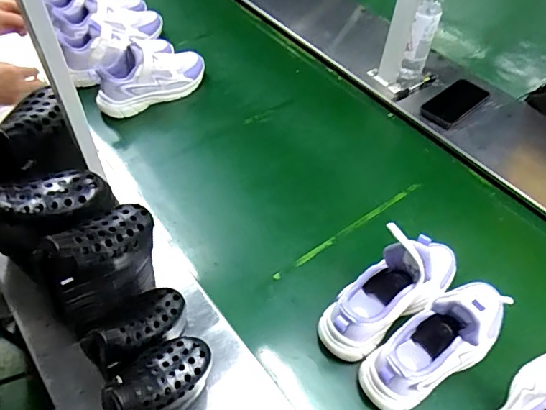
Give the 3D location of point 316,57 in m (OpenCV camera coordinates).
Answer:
(0.112, -0.379, 1.159)

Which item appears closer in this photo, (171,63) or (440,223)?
(440,223)

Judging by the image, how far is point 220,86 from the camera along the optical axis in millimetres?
1012

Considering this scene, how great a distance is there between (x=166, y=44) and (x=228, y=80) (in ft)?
0.536

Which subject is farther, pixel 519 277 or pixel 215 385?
pixel 519 277

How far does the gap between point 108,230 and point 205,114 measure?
485mm

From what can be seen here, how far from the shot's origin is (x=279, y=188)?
84.1cm

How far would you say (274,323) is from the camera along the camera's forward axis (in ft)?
2.223

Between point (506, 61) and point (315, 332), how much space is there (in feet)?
7.108

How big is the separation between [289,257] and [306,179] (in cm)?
17.9

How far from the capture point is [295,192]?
2.734ft

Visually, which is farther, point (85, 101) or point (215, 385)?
point (85, 101)

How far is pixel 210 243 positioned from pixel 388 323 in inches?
12.49

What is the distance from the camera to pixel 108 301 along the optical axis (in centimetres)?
57.9

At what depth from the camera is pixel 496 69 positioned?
2318 millimetres

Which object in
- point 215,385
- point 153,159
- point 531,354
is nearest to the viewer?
point 215,385

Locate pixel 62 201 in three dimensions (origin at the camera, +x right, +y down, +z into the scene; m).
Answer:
(-0.258, -0.005, 0.550)

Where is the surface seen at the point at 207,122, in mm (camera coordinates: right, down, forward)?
(-137, -173, 948)

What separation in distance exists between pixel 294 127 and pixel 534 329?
22.02 inches

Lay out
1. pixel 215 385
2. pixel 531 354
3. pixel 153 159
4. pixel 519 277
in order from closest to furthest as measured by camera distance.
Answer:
pixel 215 385 → pixel 531 354 → pixel 519 277 → pixel 153 159

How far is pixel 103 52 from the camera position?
0.963 meters

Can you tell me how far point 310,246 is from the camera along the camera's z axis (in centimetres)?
76.4

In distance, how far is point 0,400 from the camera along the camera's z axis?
1269 mm
